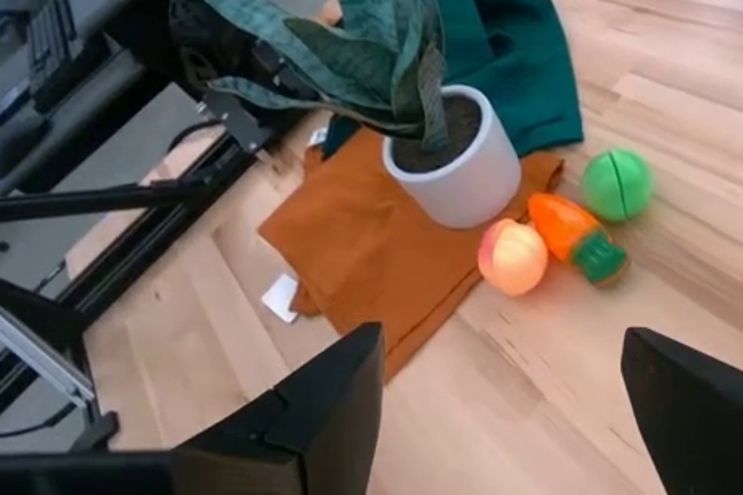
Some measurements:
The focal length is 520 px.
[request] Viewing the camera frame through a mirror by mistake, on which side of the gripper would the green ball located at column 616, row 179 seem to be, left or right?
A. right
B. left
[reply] B.
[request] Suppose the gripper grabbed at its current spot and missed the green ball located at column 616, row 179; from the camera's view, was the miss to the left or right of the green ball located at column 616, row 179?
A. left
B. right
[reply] A.
